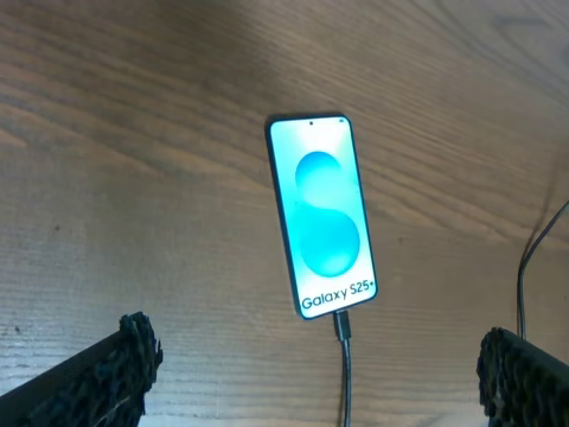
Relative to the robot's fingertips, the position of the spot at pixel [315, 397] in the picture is lower.
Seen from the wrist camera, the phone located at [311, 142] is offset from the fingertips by 0.006 m left.
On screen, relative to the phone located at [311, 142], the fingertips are lower.
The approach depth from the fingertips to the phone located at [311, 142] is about 0.230 m.
